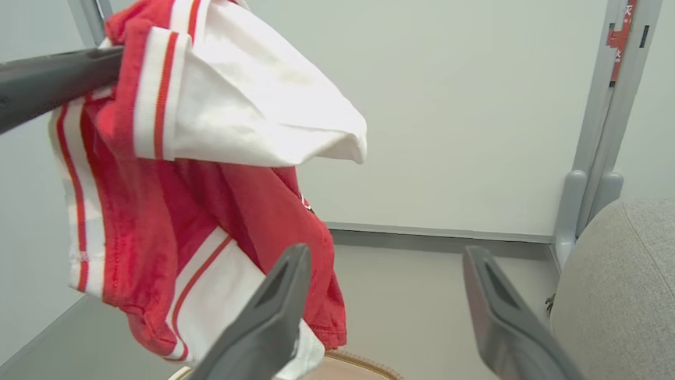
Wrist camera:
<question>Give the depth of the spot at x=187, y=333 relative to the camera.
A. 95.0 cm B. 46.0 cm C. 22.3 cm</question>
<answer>C. 22.3 cm</answer>
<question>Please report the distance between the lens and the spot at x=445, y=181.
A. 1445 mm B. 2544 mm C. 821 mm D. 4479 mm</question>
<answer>C. 821 mm</answer>
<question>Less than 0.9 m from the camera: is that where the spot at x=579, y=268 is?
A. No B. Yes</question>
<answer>B. Yes</answer>
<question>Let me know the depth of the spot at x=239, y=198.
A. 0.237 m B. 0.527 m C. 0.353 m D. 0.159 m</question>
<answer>A. 0.237 m</answer>
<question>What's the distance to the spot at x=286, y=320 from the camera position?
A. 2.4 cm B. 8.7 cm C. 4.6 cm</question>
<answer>B. 8.7 cm</answer>
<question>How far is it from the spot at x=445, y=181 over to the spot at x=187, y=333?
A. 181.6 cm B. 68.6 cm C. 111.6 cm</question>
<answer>B. 68.6 cm</answer>
